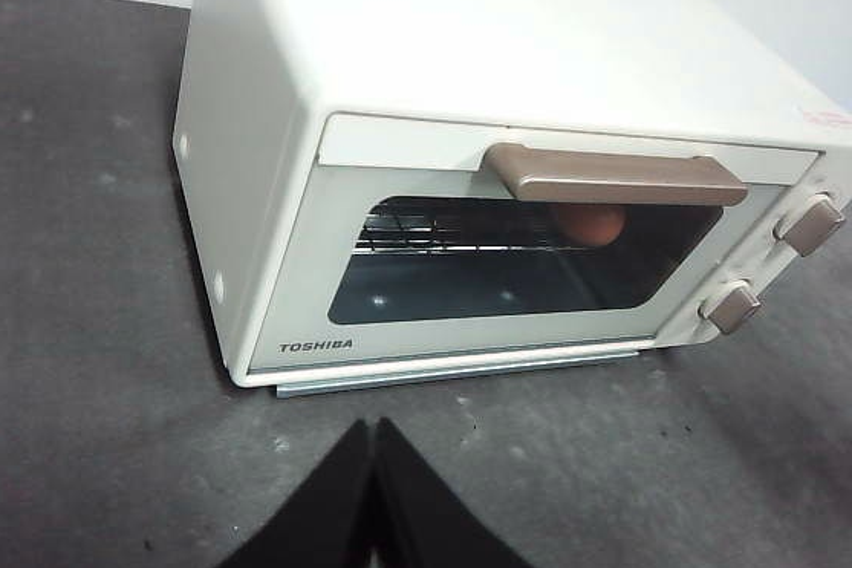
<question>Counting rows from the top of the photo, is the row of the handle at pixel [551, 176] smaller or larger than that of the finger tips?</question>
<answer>Smaller</answer>
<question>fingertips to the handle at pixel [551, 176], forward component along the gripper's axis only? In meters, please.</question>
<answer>0.167 m</answer>
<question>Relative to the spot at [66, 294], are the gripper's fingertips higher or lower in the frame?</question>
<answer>Lower</answer>
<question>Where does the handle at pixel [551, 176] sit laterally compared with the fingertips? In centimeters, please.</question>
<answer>Right: 7.0 cm</answer>
